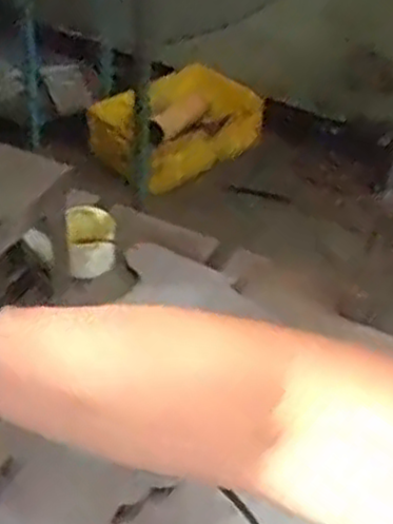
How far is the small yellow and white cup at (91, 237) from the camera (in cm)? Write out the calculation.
Opposite edges: (90, 204), (90, 279)
Physical size ≈ 8.1 cm
Size in the image = 279 − 204 = 75 px
Focal length ≈ 800 px
Distance = focal length × physical size / size in the image = 800 × 8.1 / 75 = 86.4 cm
